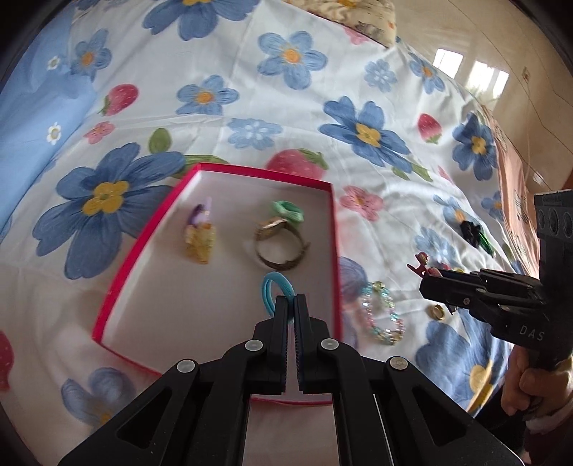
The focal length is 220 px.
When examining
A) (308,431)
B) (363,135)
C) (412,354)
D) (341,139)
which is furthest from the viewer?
(363,135)

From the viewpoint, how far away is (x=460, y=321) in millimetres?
220

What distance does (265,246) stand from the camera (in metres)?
0.254

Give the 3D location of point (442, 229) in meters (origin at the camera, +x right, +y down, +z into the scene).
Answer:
(0.296, -0.030, 0.354)

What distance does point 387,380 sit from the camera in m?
0.062

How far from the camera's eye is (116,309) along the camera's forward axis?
0.158 m

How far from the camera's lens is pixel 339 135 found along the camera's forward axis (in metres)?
0.487

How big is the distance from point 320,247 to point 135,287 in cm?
21.7

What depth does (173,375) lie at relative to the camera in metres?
0.060

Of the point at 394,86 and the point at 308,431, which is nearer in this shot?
the point at 308,431

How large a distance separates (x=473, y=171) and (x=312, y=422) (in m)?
0.910

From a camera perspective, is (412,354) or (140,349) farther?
(412,354)

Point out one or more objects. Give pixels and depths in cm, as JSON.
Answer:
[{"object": "shallow red-rimmed box", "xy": [333, 251], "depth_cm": 24.2}, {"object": "brown-strapped gold wristwatch", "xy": [281, 244], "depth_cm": 26.1}]

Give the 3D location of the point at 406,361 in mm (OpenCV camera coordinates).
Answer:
(43, 43, 65)

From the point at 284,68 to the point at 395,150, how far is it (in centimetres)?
37.0

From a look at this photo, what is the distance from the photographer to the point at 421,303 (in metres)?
0.231

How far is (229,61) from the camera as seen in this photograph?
1.191ft

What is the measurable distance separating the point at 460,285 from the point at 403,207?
0.886ft
